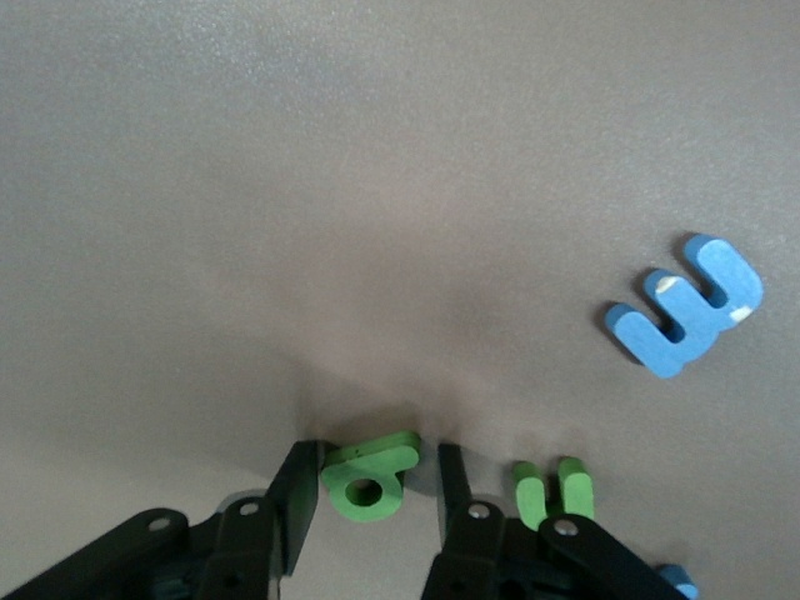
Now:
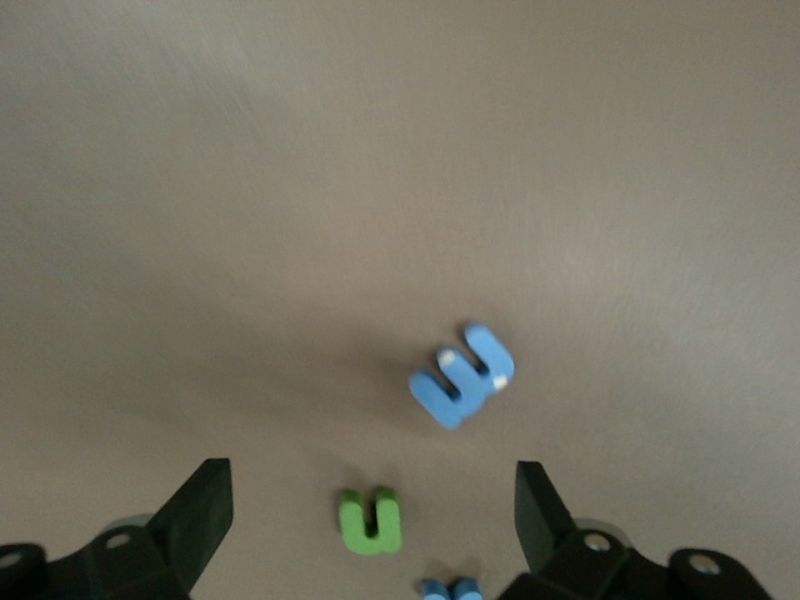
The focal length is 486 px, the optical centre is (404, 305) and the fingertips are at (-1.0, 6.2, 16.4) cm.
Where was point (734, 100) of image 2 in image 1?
out of view
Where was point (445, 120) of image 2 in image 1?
out of view
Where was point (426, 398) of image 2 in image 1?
[633, 338]
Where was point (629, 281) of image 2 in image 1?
out of view
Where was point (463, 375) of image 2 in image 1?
[686, 306]
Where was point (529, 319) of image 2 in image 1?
[783, 226]
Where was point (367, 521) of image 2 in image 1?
[548, 498]
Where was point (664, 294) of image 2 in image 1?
out of view
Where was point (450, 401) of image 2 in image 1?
[668, 342]
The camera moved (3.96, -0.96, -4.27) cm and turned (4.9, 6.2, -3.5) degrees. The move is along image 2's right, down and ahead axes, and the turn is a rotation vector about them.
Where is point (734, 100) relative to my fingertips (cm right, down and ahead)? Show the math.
Same point in image 1: out of view, so can't triangulate
Depth by eye ≈ 16.8 cm
Right of the camera ≈ 11.6 cm
Down from the camera ≈ -7.2 cm
Offset = (right, down, depth) − fingertips = (11.6, -7.2, 16.8) − (-1.0, 6.2, 16.4) = (12.6, -13.4, 0.4) cm
Between the fingers? no
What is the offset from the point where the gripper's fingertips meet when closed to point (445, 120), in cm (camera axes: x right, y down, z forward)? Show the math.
Same point in image 1: out of view, so can't triangulate
Depth by eye ≈ 16.7 cm
Right of the camera = (x − centre x) × depth / focal length = (445 − 404) × 16.7 / 486 = 1.4 cm
Down from the camera = (y − centre y) × depth / focal length = (120 − 305) × 16.7 / 486 = -6.4 cm
Offset = (right, down, depth) − fingertips = (1.4, -6.4, 16.7) − (-1.0, 6.2, 16.4) = (2.4, -12.6, 0.3) cm
Between the fingers? no
